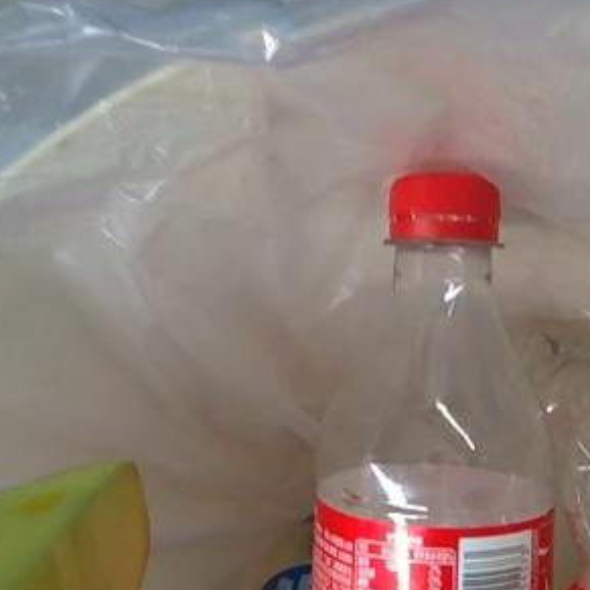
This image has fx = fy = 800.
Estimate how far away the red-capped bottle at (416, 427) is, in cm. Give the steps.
Actual size ≈ 5.3 cm
Edge pixels: (337, 427), (544, 427)
Apparent size = 544 - 337 = 207 px
Depth = focal length × actual size / apparent size = 800 × 5.3 / 207 = 20.5 cm
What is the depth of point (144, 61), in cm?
16.2
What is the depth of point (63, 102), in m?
0.163
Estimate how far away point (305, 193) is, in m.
0.209
